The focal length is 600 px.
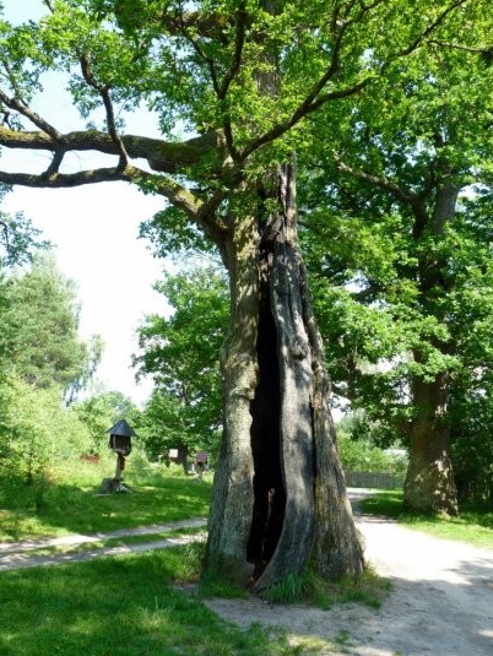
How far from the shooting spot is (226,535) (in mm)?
7857

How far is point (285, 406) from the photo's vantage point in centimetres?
856

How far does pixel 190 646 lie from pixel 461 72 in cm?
1460

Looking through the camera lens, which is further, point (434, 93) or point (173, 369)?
point (173, 369)

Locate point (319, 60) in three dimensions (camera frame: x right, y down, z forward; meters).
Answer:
(1.01, -3.70, 8.32)

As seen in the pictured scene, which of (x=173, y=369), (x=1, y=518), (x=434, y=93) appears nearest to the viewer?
(x=1, y=518)

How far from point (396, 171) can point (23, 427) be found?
1369 cm

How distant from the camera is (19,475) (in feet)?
52.6

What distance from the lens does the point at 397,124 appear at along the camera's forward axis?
13.5 meters

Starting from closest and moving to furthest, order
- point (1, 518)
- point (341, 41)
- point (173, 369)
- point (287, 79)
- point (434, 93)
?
point (341, 41) < point (287, 79) < point (1, 518) < point (434, 93) < point (173, 369)

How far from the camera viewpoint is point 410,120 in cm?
1685

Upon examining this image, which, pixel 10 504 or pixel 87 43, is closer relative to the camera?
pixel 87 43

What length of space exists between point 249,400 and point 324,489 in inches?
64.2

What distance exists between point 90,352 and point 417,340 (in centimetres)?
4417

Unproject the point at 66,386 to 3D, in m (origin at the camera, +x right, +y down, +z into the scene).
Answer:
(-16.24, 5.32, 54.70)

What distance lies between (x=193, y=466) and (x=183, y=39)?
3902 cm

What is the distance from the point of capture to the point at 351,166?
57.1 ft

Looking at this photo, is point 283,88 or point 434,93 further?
point 434,93

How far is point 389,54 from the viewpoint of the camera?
7819 millimetres

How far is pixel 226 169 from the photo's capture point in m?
8.92

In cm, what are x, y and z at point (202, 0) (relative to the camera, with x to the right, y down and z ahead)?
(-49, -368, 676)

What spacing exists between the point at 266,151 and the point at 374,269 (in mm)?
4476

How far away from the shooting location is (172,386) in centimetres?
3647
